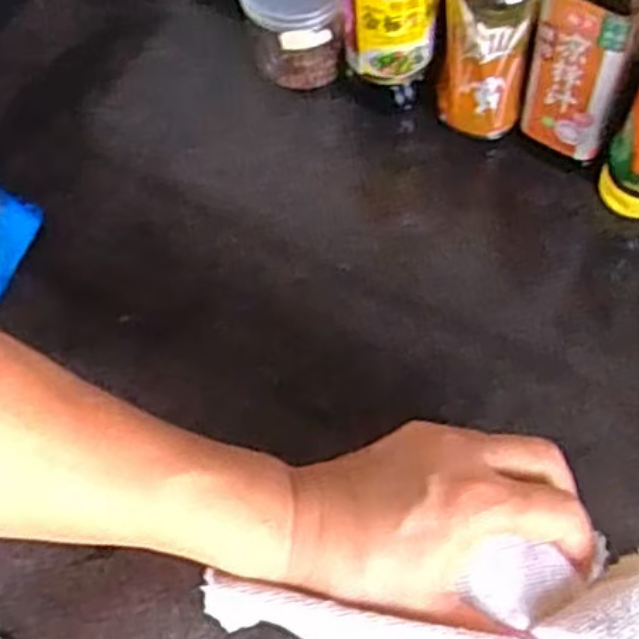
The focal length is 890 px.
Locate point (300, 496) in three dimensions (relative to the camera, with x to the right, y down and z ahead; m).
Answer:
(-0.008, 0.077, 0.388)

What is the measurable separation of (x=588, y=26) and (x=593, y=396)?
0.24m

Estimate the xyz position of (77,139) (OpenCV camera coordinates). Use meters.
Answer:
(-0.193, -0.144, 0.721)

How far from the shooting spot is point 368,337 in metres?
0.63

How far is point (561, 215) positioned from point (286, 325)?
22.0 cm

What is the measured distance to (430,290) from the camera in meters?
0.64

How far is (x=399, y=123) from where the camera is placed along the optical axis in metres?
0.70

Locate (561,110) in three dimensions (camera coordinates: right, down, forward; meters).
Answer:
(0.167, -0.144, 0.609)

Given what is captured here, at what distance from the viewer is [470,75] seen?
620mm

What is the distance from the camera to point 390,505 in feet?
1.26

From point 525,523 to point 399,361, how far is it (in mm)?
241

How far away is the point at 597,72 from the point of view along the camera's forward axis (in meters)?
0.56

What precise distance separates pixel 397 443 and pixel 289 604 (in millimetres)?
87

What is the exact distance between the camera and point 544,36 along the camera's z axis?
56.5 cm

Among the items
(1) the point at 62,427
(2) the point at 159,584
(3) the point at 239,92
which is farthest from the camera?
(3) the point at 239,92

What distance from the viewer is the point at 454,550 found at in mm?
382

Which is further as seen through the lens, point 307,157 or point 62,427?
point 307,157

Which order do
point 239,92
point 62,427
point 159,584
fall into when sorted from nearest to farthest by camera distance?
point 62,427
point 159,584
point 239,92

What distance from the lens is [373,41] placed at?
0.63 meters

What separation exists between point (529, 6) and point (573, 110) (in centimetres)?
8.3

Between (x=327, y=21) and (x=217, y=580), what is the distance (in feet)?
1.40

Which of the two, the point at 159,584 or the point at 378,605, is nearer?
the point at 378,605

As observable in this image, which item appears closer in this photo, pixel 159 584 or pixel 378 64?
pixel 159 584
